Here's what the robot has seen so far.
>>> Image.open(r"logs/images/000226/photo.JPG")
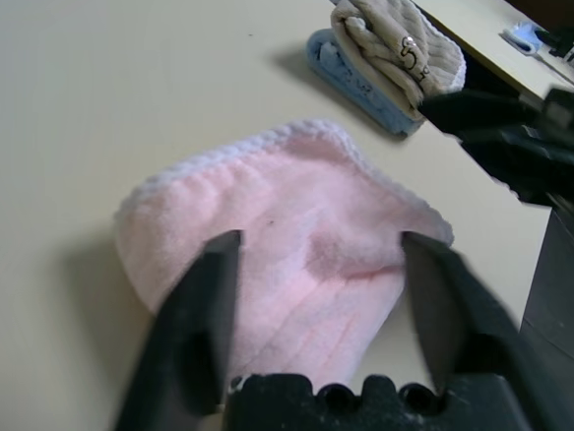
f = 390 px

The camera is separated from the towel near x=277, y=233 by 19 cm.
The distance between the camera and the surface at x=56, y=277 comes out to 19 cm.
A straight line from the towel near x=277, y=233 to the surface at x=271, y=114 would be 20 cm long.
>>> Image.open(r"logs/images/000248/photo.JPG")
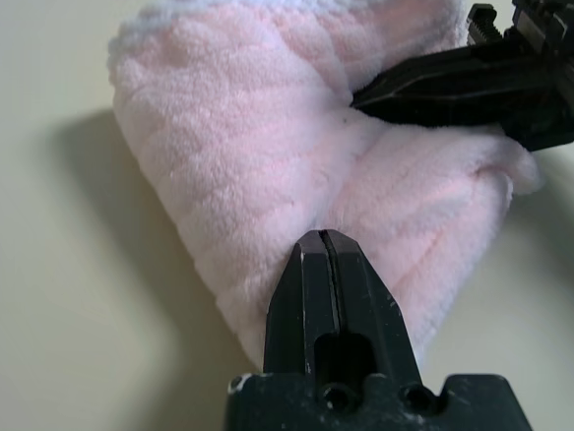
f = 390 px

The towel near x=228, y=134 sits 13 cm from the camera.
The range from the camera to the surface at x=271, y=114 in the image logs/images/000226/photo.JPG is 36 cm.
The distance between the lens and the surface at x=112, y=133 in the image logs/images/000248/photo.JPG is 15 cm.
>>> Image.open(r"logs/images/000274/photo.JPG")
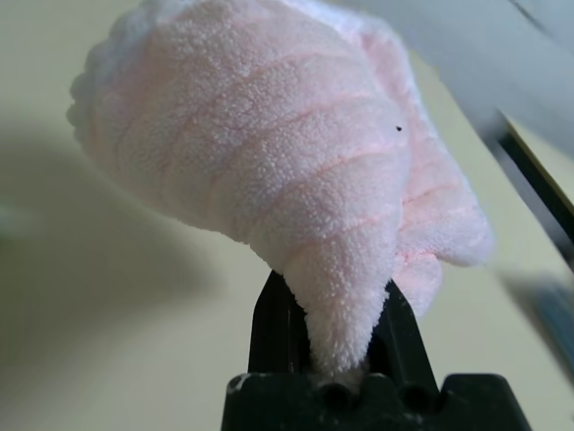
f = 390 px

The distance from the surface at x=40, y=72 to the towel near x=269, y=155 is 27 cm.
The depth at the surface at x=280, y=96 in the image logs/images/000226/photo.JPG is 39 cm.
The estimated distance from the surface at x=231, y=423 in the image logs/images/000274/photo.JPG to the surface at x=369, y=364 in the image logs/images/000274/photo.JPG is 4 cm.
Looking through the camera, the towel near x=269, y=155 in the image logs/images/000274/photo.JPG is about 10 cm away.
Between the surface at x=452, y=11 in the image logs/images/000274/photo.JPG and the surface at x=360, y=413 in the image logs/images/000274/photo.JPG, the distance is 156 cm.
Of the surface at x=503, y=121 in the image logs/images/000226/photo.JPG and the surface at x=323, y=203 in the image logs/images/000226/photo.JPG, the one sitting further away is the surface at x=503, y=121 in the image logs/images/000226/photo.JPG.
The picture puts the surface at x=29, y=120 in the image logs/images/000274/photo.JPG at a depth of 25 cm.
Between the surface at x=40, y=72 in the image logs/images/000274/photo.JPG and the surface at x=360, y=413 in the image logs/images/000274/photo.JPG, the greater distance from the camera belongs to the surface at x=40, y=72 in the image logs/images/000274/photo.JPG.
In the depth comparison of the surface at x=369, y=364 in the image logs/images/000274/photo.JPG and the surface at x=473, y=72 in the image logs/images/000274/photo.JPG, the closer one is the surface at x=369, y=364 in the image logs/images/000274/photo.JPG.
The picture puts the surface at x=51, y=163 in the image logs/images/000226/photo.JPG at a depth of 23 cm.
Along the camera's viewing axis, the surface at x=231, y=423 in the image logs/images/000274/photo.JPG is 6 cm out.
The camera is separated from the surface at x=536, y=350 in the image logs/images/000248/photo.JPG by 15 cm.
